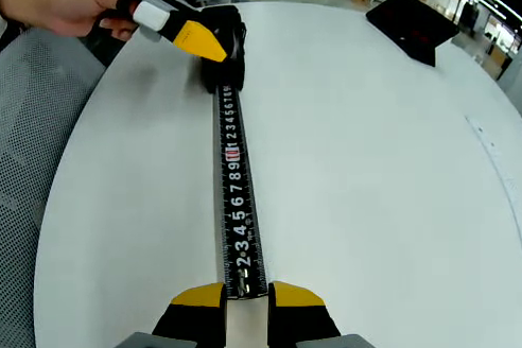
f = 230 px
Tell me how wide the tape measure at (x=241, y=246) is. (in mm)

22

